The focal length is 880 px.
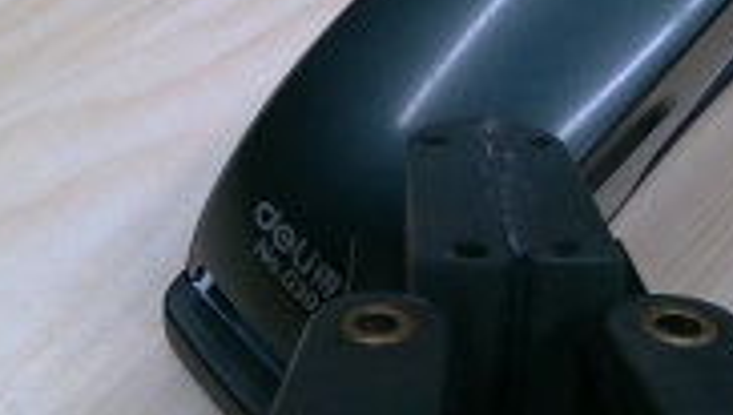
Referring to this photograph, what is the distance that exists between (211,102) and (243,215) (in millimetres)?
77

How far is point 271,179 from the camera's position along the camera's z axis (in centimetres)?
10.8

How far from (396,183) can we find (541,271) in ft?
0.090

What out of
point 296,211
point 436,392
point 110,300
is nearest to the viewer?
point 436,392

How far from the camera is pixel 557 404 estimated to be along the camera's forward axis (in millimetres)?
83

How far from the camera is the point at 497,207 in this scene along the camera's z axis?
0.290ft

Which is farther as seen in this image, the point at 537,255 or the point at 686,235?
the point at 686,235

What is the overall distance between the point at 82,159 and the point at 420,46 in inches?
3.81

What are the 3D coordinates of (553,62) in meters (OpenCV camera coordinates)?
(0.024, -0.018, 0.110)

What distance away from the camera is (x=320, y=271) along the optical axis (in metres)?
0.106

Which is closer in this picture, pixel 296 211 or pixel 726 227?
pixel 296 211

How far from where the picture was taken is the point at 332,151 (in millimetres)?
104

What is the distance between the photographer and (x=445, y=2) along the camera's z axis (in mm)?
117

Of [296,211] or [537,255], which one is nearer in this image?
[537,255]

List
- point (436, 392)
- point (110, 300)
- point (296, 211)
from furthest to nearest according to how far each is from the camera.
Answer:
point (110, 300), point (296, 211), point (436, 392)

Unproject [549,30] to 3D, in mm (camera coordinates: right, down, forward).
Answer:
(25, -24, 115)

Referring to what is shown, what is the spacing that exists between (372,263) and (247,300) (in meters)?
0.030

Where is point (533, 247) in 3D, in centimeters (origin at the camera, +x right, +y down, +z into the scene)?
(1.6, 0.4, 8.1)

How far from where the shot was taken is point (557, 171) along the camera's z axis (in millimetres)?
94

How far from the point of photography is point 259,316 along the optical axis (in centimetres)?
12.3

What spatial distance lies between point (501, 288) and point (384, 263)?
0.068 ft

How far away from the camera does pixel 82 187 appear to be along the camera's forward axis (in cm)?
17.6

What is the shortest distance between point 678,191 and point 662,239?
0.040 ft
